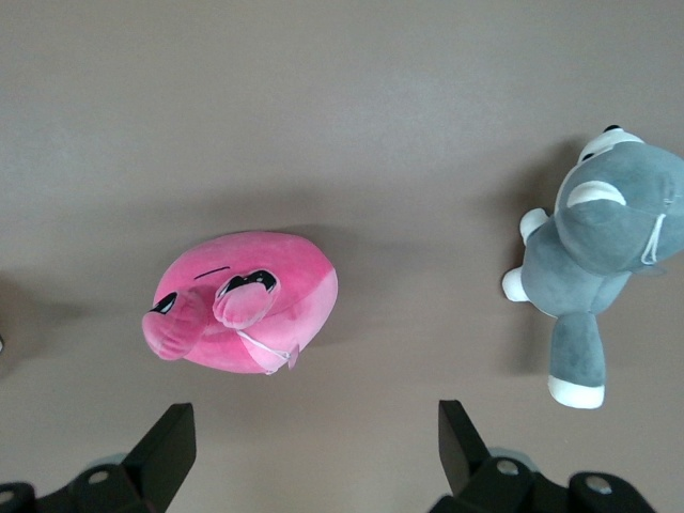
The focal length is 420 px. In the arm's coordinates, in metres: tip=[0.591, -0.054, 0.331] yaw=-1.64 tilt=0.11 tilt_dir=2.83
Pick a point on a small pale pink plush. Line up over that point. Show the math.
Small pale pink plush: pixel (246, 298)
Going straight down, the gripper lands at: (340, 244)
Offset right in the image: about -0.065 m
Offset up in the image: about -0.003 m
Image right, in the arm's axes = (cos(yaw), sin(yaw)) = (cos(-1.64), sin(-1.64)) = (-0.069, -0.998)
Image up, in the arm's axes = (-sin(yaw), cos(yaw)) = (0.998, -0.069)
Move = offset right * image right + offset up * image up = -0.065 * (-0.069, -0.998) + (-0.003) * (0.998, -0.069) = (0.001, 0.065) m
Goal = tip + move = (0.591, -0.054) + (0.001, 0.065) = (0.592, 0.011) m
Distance to move = sqrt(0.001^2 + 0.065^2) = 0.065 m
Lined up already (within 0.02 m)? 0.065 >= 0.02, so no
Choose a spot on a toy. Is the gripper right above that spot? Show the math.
Toy: pixel (616, 223)
Going straight down, the gripper lands at: (340, 244)
Offset right in the image: about 0.231 m
Offset up in the image: about 0.045 m
Image right, in the arm's axes = (cos(yaw), sin(yaw)) = (cos(-1.64), sin(-1.64)) = (-0.069, -0.998)
Image up, in the arm's axes = (-sin(yaw), cos(yaw)) = (0.998, -0.069)
Move = offset right * image right + offset up * image up = 0.231 * (-0.069, -0.998) + 0.045 * (0.998, -0.069) = (0.029, -0.234) m
Goal = tip + move = (0.591, -0.054) + (0.029, -0.234) = (0.620, -0.288) m
Distance to move = sqrt(0.029^2 + (-0.234)^2) = 0.236 m
Lined up (within 0.02 m)? 0.236 >= 0.02, so no
